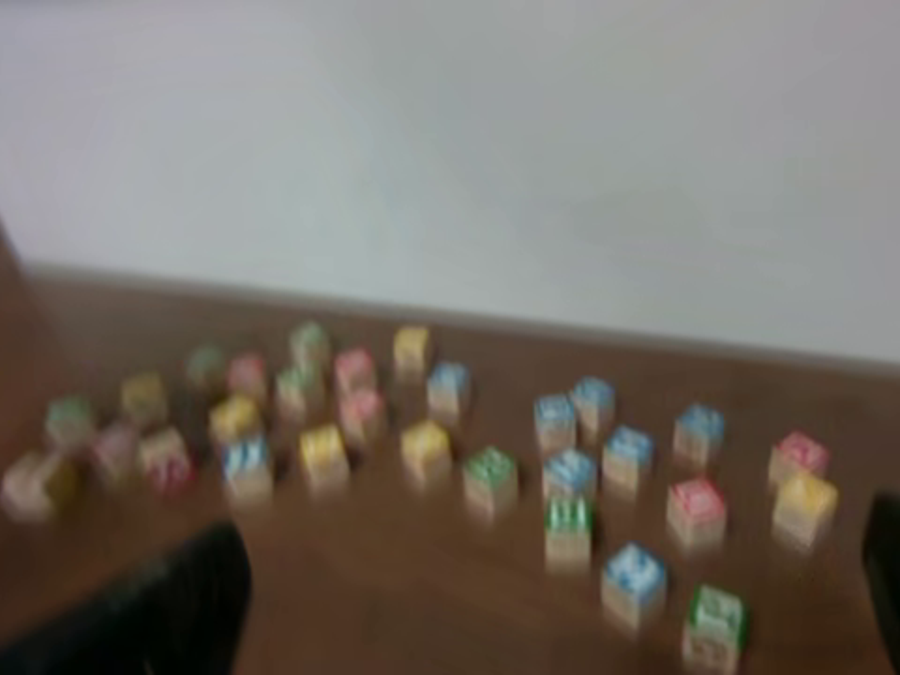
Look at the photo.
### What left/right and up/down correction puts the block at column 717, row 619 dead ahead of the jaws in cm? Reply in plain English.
It needs 10.0 cm to the right and 21.8 cm down.

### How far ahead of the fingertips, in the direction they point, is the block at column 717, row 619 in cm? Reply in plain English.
It's 17.4 cm.

